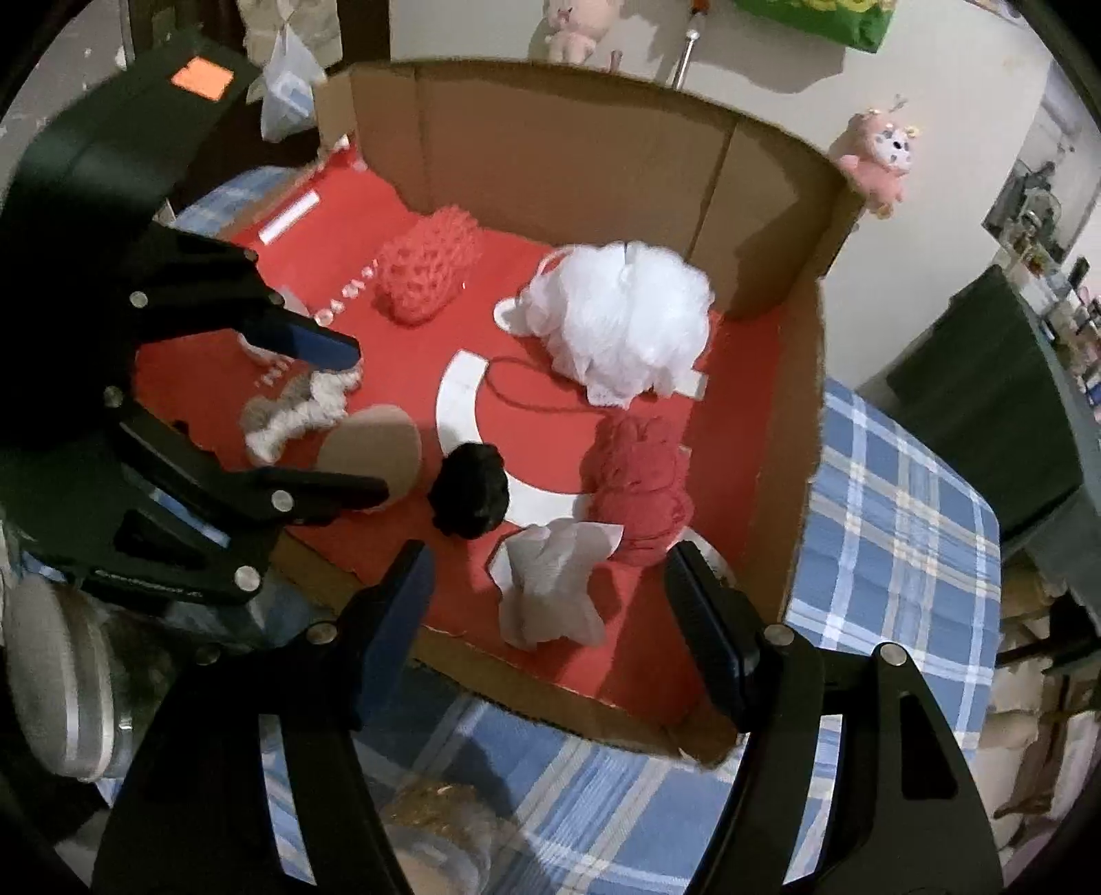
the red knitted toy seen at [640, 464] aperture needed (meters) = 0.038
sensor-to-black pompom seen at [468, 495] distance (meters) = 0.162
further back: the red knitted toy seen at [640, 464] or the cardboard box seen at [552, 153] = cardboard box
the black pompom seen at [468, 495]_width (meters) = 0.033
3D dist the cardboard box seen at [552, 153] to the black pompom seen at [468, 495] (meters) = 0.216
